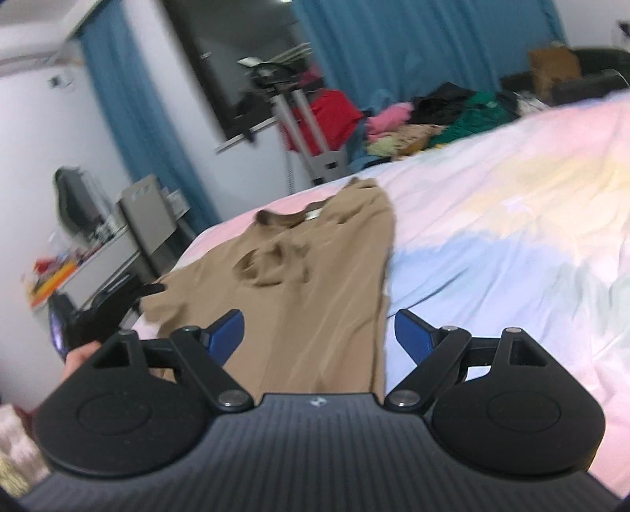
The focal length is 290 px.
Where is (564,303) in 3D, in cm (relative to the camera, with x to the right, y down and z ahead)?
(21.2, 5.0, 18.5)

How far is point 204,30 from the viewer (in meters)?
1.478

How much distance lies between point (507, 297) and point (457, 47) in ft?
5.236

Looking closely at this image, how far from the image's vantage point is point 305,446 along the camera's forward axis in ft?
0.144

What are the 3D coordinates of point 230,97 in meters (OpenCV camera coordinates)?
(-0.598, -0.988, 1.708)

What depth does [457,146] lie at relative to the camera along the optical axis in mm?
547

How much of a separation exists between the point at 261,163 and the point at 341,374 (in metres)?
1.726

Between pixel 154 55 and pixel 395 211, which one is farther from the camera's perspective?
pixel 154 55

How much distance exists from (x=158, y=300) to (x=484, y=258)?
522 mm

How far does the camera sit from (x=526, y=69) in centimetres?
114.4

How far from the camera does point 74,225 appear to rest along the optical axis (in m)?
1.246

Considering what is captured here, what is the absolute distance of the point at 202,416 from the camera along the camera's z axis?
1.89 inches

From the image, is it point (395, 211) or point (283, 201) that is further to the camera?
point (283, 201)

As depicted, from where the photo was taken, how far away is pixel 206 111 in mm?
1677

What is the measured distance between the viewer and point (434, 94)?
49.64 inches

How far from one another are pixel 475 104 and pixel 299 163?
107.3 centimetres

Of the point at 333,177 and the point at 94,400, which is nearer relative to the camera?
the point at 94,400
